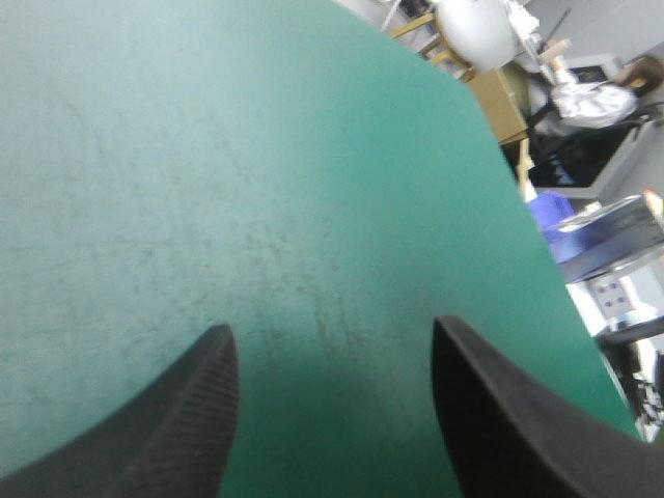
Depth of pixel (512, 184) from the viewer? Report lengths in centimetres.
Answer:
89.1
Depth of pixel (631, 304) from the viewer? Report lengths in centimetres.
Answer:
197.8
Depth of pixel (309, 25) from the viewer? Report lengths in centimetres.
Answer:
55.9
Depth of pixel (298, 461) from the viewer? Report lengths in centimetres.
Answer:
26.1
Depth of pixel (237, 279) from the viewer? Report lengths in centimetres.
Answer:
29.2
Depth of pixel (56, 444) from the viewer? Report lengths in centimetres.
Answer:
18.6
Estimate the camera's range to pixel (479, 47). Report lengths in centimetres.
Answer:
215.2
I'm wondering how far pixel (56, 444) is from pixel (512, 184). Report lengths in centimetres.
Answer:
83.2
